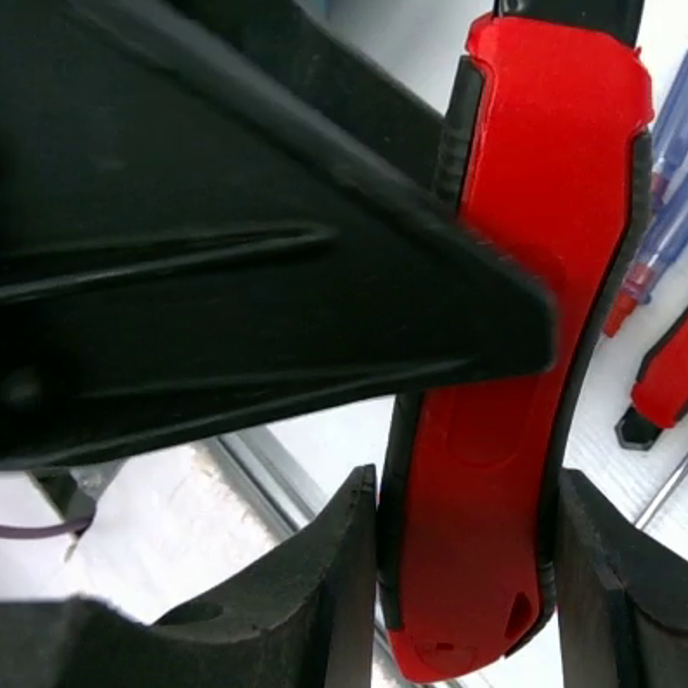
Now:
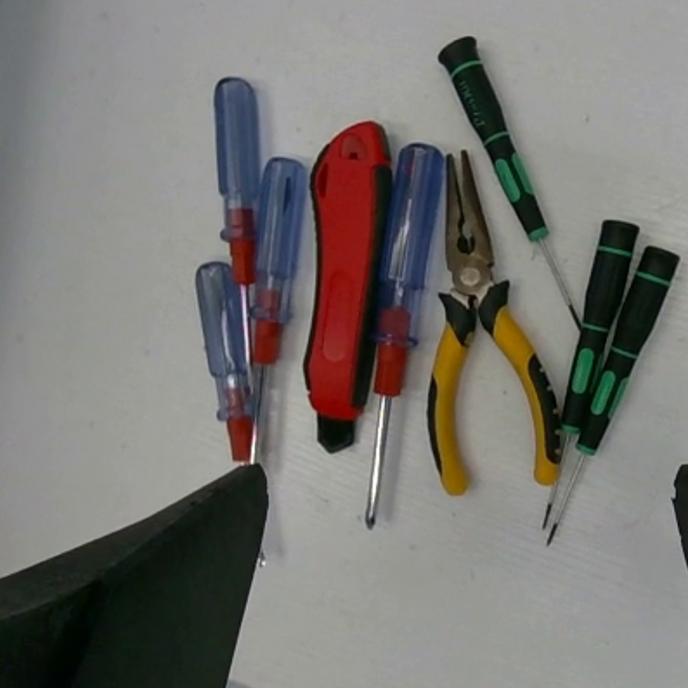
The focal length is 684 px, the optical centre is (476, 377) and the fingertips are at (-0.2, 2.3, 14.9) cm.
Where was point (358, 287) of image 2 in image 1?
out of view
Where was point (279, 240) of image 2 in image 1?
[685, 224]
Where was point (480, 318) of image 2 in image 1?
out of view
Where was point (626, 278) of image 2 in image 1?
out of view
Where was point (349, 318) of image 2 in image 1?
out of view
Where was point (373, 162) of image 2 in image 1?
out of view
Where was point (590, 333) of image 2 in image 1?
out of view
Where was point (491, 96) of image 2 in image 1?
out of view
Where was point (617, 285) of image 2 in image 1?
out of view
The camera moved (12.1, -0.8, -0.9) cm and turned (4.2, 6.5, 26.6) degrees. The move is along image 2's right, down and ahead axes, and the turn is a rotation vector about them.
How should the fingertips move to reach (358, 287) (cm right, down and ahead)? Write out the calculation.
Same point in image 1: out of view, so can't triangulate
Depth by eye ≈ 32.1 cm
Right of the camera = (x - centre x) * depth / focal length = (358 - 476) * 32.1 / 684 = -5.5 cm
Down from the camera = (y - centre y) * depth / focal length = (287 - 377) * 32.1 / 684 = -4.2 cm
Offset = (right, down, depth) - fingertips = (-5.5, -4.2, 32.1) - (-0.2, 2.3, 14.9) = (-5.3, -6.5, 17.2) cm
If I closed now, would that point be between the fingertips? no
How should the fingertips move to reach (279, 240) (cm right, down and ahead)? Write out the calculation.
Same point in image 1: (685, 224)
Lens distortion: small
Corrected for the turn = (685, 224) rotated by (-4.2, -6.5, -26.6) degrees = (527, 220)
Disparity in x = 527 - 279 = 248 px
Pixels from centre = 527 - 476 = 51 px
Depth = (focal length * move right - pixels from centre * move ahead) / disparity = (684 * 12.1 - 51 * (-0.9)) / 248 = (8276.4 - (-45.9)) / 248 = 8322.3 / 248 = 33.6 cm
Right of the camera = (x - centre x) * depth / focal length = (279 - 476) * 33.6 / 684 = -9.7 cm
Down from the camera = (y - centre y) * depth / focal length = (240 - 377) * 33.6 / 684 = -6.7 cm
Offset = (right, down, depth) - fingertips = (-9.7, -6.7, 33.6) - (-0.2, 2.3, 14.9) = (-9.5, -9.0, 18.7) cm
If I closed now, would that point be between the fingertips? no
